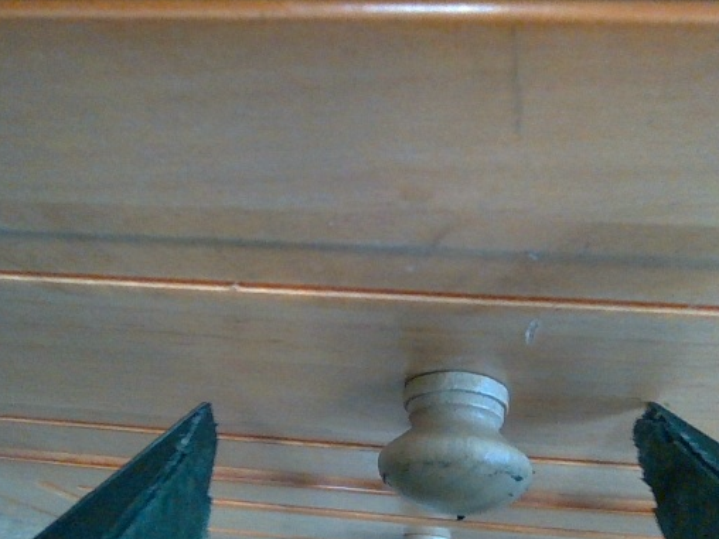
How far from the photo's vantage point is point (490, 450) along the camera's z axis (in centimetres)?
8.3

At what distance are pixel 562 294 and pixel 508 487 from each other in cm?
3.5

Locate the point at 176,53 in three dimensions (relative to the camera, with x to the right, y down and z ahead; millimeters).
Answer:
(-15, -18, 47)

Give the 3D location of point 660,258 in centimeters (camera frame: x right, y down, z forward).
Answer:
(3.3, -0.1, 6.0)

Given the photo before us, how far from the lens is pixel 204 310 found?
0.08m

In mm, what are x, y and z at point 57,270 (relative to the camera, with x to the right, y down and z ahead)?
(-40, 0, 75)

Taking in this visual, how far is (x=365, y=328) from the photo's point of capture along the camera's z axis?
0.261 ft

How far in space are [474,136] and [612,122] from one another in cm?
1.1

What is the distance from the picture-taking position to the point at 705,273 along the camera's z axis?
2.43 inches

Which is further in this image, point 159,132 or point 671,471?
point 671,471

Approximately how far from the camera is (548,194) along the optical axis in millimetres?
55

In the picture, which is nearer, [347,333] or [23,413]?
[347,333]

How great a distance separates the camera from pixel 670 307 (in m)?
0.07

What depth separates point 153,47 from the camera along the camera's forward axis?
47mm

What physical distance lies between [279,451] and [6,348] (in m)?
0.07

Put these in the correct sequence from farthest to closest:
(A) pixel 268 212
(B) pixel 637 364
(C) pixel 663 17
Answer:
(B) pixel 637 364, (A) pixel 268 212, (C) pixel 663 17

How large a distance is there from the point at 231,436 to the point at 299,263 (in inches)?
2.99

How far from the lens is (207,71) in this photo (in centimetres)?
4.8

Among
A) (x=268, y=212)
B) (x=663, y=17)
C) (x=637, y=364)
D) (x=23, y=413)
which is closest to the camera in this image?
(x=663, y=17)

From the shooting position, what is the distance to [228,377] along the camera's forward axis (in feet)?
0.33

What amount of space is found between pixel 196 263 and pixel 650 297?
0.181 ft

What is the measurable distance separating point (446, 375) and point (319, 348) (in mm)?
21

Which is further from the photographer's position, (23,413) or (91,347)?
(23,413)
